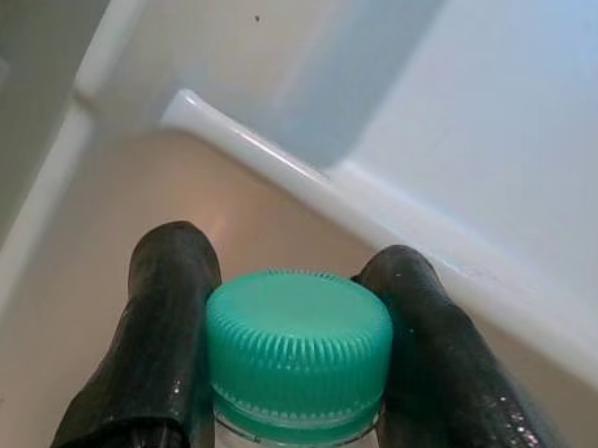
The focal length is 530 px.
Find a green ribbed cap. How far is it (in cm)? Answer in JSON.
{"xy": [300, 340], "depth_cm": 6.9}
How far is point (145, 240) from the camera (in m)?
0.09
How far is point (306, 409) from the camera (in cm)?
7.1
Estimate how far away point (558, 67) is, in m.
0.15
